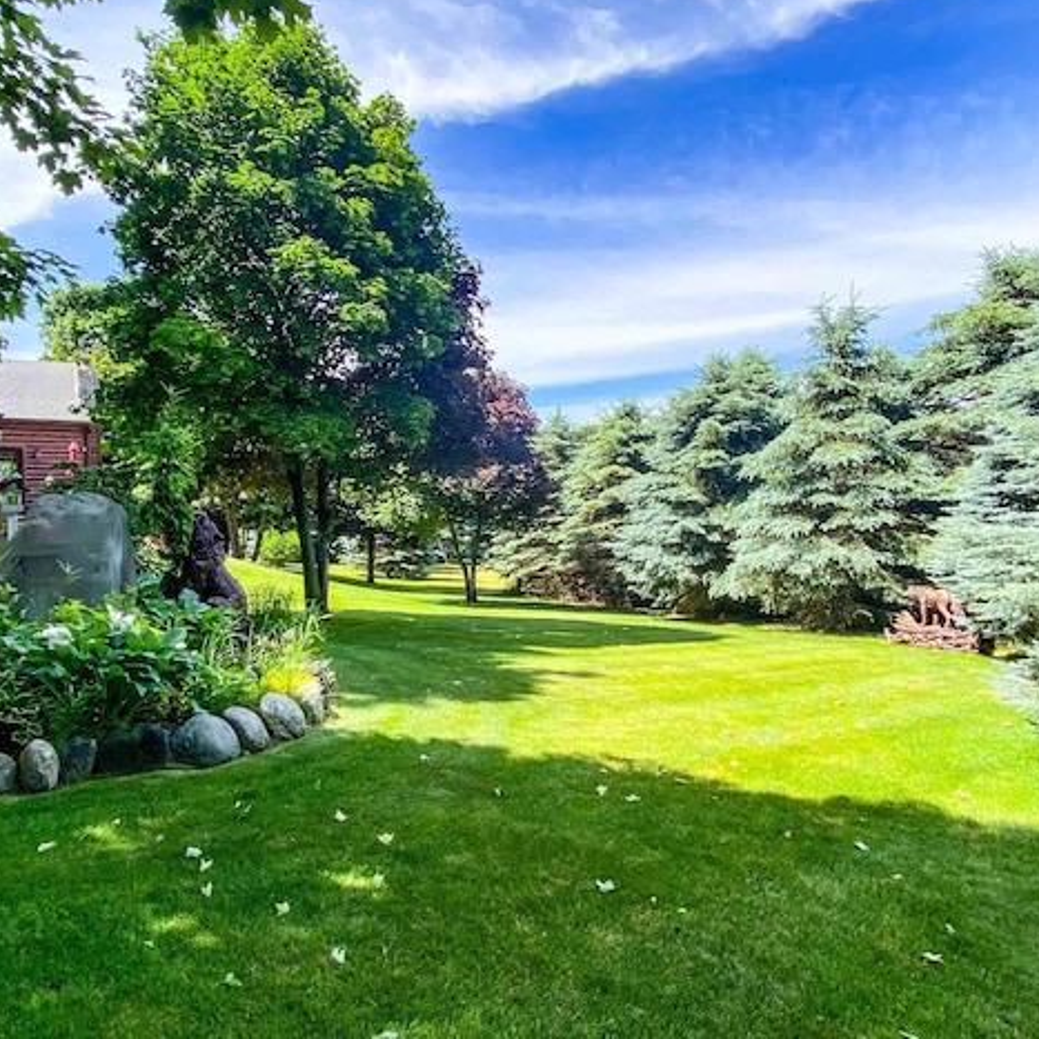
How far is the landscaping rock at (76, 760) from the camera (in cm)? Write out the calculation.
Endpoints: (78, 737), (78, 782)
Physical size ~ 27.6 cm
Apparent size = 782 - 737 = 45 px
Focal length ~ 670 px
Depth = focal length * physical size / apparent size = 670 * 27.6 / 45 = 410.9 cm
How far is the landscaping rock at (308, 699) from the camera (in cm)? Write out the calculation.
Endpoints: (301, 684), (323, 723)
Physical size ~ 37.3 cm
Apparent size = sqrt((323 - 301)**2 + (723 - 684)**2) = 45 px
Depth = focal length * physical size / apparent size = 670 * 37.3 / 45 = 555.4 cm
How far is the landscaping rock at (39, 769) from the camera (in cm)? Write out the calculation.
Endpoints: (39, 738), (39, 793)
Physical size ~ 32.1 cm
Apparent size = 793 - 738 = 55 px
Depth = focal length * physical size / apparent size = 670 * 32.1 / 55 = 391.0 cm
